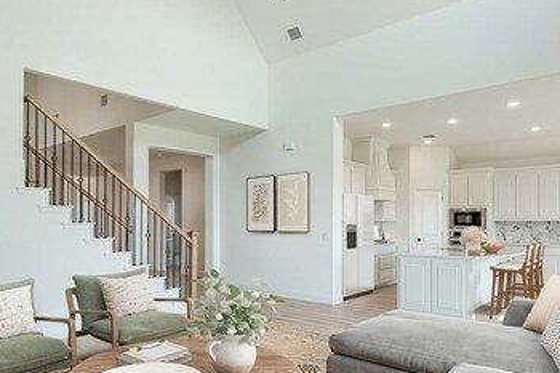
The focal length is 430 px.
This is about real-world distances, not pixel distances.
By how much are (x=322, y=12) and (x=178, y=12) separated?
1.88m

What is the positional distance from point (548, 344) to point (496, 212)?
22.2 ft

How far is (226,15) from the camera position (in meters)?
6.32

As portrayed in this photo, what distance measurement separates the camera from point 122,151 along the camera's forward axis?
804 centimetres

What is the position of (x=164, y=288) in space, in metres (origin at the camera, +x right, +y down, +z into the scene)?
(-1.42, 1.27, 5.17)

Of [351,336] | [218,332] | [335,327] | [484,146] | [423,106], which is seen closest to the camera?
[218,332]

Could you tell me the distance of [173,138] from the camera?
702 centimetres

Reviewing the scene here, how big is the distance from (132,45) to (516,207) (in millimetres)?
7309

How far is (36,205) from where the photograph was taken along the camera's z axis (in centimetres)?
423

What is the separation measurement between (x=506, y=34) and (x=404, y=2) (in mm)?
1237

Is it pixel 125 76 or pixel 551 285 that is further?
pixel 125 76

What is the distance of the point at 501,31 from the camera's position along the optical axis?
4.83 metres

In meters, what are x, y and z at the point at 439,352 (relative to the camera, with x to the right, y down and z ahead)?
(0.98, 1.02, 2.55)

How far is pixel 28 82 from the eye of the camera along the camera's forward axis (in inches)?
335

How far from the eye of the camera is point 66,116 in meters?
8.51

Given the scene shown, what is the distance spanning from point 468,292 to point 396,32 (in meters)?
3.33

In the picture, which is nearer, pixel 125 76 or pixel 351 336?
pixel 351 336

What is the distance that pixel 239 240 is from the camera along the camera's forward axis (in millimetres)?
7262

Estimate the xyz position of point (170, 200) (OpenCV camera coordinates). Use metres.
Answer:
(-2.77, 0.40, 10.83)

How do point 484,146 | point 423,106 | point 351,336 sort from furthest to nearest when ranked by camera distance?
point 484,146 → point 423,106 → point 351,336

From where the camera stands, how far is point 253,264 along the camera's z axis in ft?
23.1

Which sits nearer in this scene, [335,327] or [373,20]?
[335,327]

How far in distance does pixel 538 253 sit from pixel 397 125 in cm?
272
